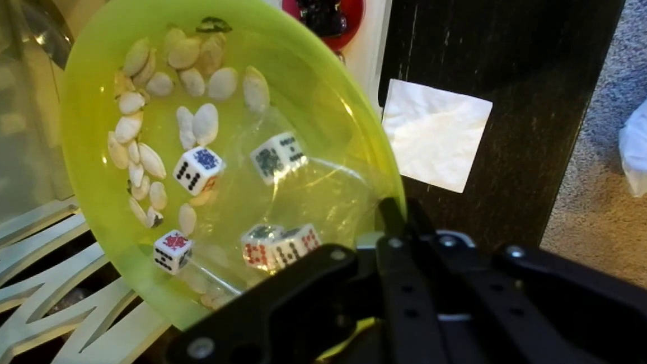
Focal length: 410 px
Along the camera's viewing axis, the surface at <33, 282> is 35 cm out.
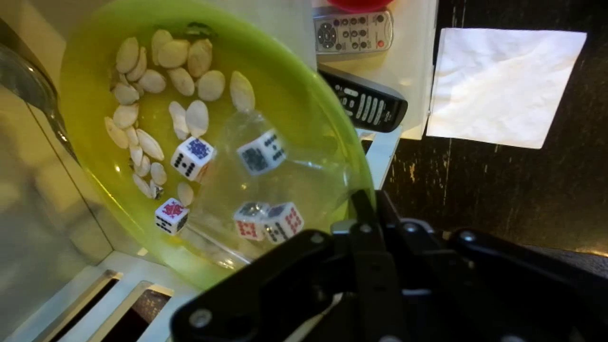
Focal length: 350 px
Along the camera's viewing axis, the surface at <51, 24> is 22 cm out.
